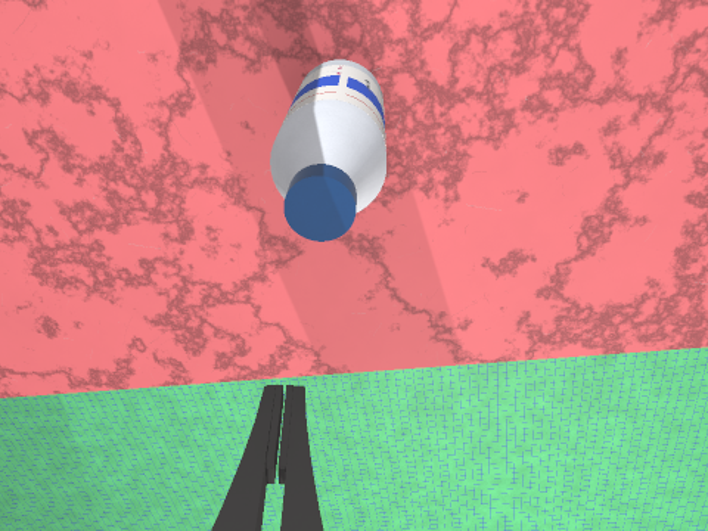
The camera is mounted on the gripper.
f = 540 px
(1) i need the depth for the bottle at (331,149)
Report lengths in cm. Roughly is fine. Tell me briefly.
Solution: The bottle at (331,149) is at a depth of 24 centimeters.
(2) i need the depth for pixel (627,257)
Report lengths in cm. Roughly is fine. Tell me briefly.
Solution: Pixel (627,257) is at a depth of 41 centimeters.
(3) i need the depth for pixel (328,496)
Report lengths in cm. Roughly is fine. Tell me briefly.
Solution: Pixel (328,496) is at a depth of 183 centimeters.
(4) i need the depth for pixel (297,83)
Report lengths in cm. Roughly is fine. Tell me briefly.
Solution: Pixel (297,83) is at a depth of 35 centimeters.
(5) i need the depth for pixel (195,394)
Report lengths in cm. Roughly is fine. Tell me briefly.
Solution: Pixel (195,394) is at a depth of 160 centimeters.
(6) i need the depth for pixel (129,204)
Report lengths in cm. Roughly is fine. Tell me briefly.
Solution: Pixel (129,204) is at a depth of 40 centimeters.
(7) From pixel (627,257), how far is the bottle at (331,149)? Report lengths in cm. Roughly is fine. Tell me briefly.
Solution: The 3D distance between pixel (627,257) and the bottle at (331,149) comes to 28 centimeters.
